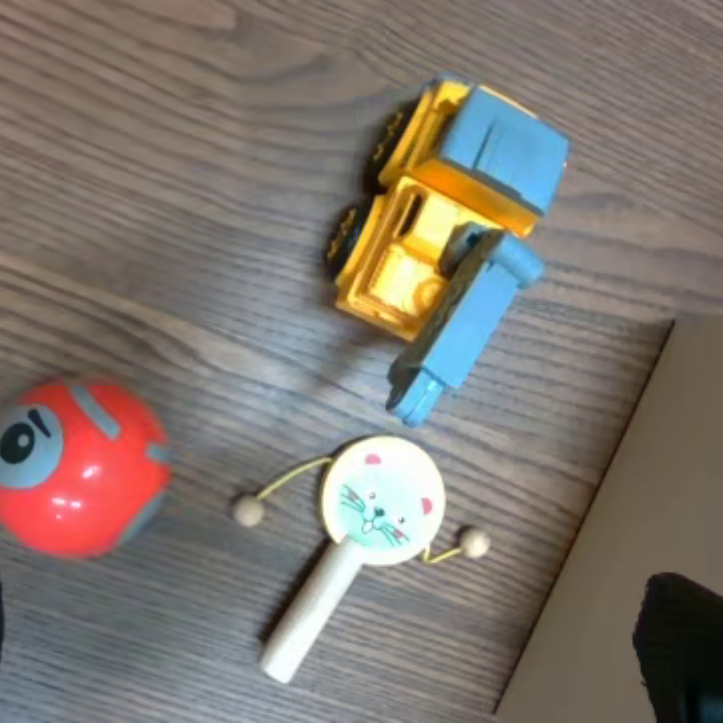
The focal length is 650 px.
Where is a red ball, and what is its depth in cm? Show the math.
Position in the image: (73, 458)
Endpoints: (11, 531), (140, 401)
Size in the image = √((140 - 11)² + (531 - 401)²) = 183 px
Actual size ≈ 5.6 cm
Depth = focal length × actual size / size in the image = 650 × 5.6 / 183 = 19.9 cm
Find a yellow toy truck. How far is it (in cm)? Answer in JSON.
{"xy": [430, 260], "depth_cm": 21.6}
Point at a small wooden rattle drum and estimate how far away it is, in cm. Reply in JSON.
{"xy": [382, 483], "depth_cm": 26.3}
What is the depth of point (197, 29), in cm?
25.9
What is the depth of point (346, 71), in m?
0.269
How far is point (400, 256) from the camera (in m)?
0.214
